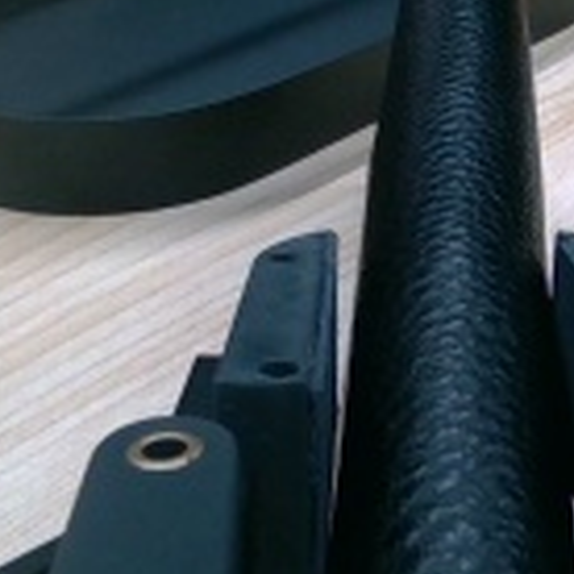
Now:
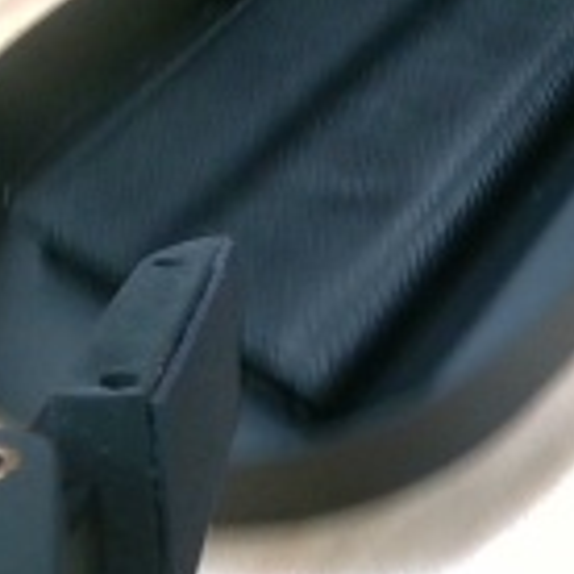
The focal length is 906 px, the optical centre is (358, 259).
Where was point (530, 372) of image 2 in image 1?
[258, 143]
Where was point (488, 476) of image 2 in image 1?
[222, 209]
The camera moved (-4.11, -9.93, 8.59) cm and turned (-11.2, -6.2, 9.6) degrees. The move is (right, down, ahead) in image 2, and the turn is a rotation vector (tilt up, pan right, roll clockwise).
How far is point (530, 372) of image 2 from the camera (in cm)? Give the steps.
Same point in image 1: (258, 143)
Lens distortion: small
Without the rotation = (258, 143) rotated by (11.2, 6.2, -9.6) degrees = (320, -31)
Disparity in y = -31 - 372 = -403 px
Pixels from centre = -31 - 259 = -290 px
Depth = (focal length × move down - pixels from centre × move ahead) / disparity = (906 × (-9.93) - (-290) × 8.59) / (-403) = (-8996.58 - (-2491.1)) / (-403) = -6505.48 / (-403) = 16.1 cm
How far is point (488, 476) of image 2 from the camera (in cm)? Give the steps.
Same point in image 1: (222, 209)
Lens distortion: small
Without the rotation = (222, 209) rotated by (11.2, 6.2, -9.6) degrees = (297, 45)
Disparity in y = 45 - 476 = -431 px
Pixels from centre = 45 - 259 = -214 px
Depth = (focal length × move down - pixels from centre × move ahead) / disparity = (906 × (-9.93) - (-214) × 8.59) / (-431) = (-8996.58 - (-1838.26)) / (-431) = -7158.32 / (-431) = 16.6 cm
